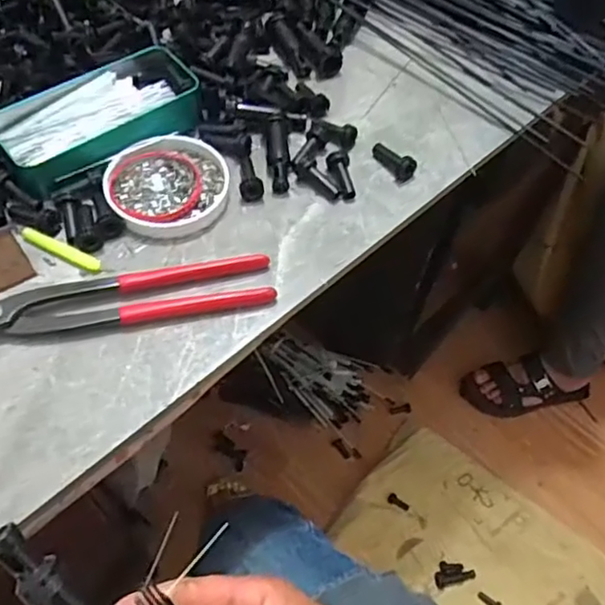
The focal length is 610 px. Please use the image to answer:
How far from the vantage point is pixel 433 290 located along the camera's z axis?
90.3cm

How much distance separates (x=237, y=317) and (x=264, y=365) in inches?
33.19

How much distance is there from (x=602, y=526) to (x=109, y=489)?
0.944m

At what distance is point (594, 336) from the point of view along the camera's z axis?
1109 millimetres

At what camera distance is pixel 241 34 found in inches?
21.68

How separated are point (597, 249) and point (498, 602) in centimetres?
62.6

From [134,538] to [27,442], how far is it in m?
0.817

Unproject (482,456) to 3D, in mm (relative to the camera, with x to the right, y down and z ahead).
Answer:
(357, 306, 1212)

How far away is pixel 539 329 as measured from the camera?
124.8 centimetres

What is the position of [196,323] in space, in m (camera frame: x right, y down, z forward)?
(-0.070, 0.014, 0.403)

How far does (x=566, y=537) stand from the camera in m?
1.104

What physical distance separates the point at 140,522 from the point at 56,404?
0.821 metres

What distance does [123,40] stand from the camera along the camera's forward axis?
0.531 m

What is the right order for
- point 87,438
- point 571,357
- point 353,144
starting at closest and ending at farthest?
point 87,438
point 353,144
point 571,357

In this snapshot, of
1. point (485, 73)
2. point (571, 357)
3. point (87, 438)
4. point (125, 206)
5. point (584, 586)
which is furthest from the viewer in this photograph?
point (571, 357)

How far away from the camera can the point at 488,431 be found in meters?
1.227

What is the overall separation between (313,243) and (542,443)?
98.1cm

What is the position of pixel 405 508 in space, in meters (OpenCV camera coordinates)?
(0.188, 0.376, 1.118)

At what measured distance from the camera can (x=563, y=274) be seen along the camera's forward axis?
1125 millimetres

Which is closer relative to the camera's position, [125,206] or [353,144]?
[125,206]

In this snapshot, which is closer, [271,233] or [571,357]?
[271,233]

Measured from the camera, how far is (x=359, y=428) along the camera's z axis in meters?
1.208
